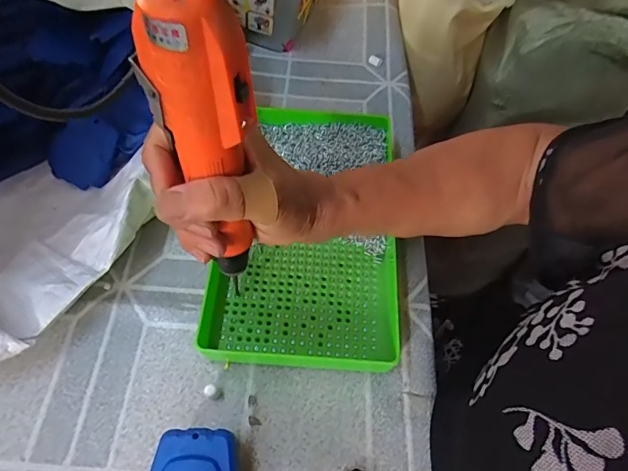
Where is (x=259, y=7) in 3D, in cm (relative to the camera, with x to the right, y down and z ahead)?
(-5.8, -24.3, 46.3)

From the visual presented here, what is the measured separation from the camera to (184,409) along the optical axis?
12.47 inches

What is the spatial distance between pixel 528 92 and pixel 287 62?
0.945ft

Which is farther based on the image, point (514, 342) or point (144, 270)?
point (144, 270)

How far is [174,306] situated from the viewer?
1.160ft

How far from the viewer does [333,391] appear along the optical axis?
0.330 metres

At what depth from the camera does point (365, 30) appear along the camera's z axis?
20.30 inches

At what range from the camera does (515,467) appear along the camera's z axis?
20.6 centimetres

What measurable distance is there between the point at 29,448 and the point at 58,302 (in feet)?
0.325

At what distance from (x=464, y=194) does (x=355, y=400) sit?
17.6 centimetres

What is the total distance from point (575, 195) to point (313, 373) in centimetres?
22.1

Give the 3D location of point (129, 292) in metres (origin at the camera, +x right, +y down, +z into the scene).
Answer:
(-0.152, 0.047, 0.358)

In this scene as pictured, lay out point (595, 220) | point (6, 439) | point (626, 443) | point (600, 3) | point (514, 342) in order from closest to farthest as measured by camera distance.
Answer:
1. point (626, 443)
2. point (514, 342)
3. point (595, 220)
4. point (6, 439)
5. point (600, 3)

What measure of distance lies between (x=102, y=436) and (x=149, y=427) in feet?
0.105

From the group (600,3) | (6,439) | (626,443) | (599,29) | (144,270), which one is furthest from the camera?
(600,3)

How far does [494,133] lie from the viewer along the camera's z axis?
1.134 ft

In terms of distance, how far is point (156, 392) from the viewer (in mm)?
322

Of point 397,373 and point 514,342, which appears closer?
point 514,342

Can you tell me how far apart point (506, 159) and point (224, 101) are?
24.3cm

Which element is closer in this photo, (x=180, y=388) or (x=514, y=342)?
(x=514, y=342)

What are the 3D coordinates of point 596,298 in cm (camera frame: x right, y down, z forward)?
(13.7, 3.1, 21.1)

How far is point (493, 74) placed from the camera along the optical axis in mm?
532

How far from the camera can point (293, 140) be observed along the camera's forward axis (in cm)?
41.6
